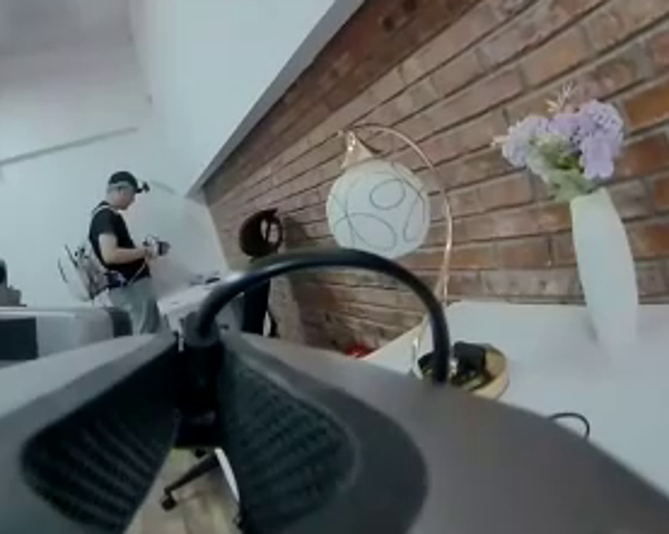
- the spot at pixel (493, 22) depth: 55.6 cm
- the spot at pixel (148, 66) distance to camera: 223.1 cm
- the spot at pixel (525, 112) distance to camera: 60.2 cm
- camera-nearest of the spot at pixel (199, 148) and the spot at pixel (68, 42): the spot at pixel (199, 148)
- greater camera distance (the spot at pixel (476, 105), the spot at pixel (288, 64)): the spot at pixel (288, 64)
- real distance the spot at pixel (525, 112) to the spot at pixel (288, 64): 58.4 cm
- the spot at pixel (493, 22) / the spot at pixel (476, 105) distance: 15.4 cm
